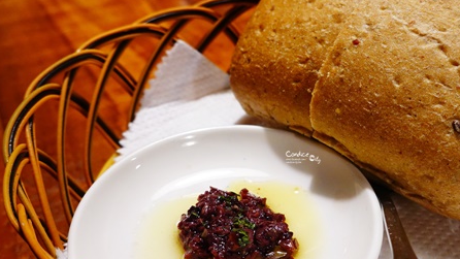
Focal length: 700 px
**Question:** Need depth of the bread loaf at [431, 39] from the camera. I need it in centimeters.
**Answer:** Estimated at 23.0 centimeters.

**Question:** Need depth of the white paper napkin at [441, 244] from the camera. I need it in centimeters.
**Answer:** Estimated at 23.7 centimeters.

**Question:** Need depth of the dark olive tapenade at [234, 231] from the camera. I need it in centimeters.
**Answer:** Estimated at 22.4 centimeters.

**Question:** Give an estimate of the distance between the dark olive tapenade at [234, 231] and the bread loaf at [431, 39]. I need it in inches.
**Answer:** I'd say 3.5 inches.

